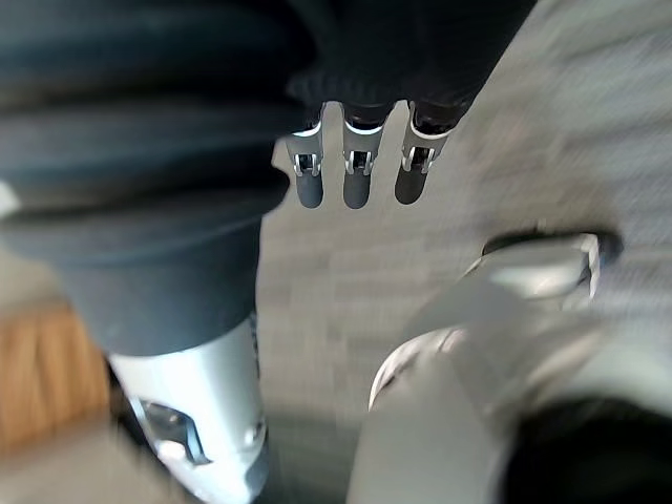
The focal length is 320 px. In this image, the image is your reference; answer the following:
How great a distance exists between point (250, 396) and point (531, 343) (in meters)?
0.162

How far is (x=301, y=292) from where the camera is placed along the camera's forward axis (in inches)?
40.22

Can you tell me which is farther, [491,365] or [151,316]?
[491,365]

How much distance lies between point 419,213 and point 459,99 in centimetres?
65.3

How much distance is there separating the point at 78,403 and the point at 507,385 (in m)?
1.238

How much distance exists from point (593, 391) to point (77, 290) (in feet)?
0.635

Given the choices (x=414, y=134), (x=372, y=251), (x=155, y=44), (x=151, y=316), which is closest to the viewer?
(x=155, y=44)

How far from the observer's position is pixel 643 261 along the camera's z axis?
0.499 m

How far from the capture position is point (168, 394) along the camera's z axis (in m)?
0.074

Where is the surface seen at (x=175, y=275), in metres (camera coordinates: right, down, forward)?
(-0.030, 0.002, 0.062)

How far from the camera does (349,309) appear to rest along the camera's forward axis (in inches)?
35.31

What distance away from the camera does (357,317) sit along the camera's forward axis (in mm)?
882

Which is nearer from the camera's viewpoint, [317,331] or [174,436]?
[174,436]

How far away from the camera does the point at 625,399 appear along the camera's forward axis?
0.134 metres

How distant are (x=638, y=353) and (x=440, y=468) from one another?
0.110m

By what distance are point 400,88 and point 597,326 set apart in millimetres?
175

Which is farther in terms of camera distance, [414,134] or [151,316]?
[414,134]

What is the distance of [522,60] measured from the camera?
1.843 feet

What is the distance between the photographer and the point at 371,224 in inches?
32.14

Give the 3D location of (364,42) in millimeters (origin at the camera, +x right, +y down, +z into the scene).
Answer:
(7, -45, 64)

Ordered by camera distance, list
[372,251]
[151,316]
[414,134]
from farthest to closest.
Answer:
[372,251]
[414,134]
[151,316]

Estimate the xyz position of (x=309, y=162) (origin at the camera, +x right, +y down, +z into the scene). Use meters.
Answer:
(-0.009, -0.050, 0.156)

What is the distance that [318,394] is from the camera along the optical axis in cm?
101.5
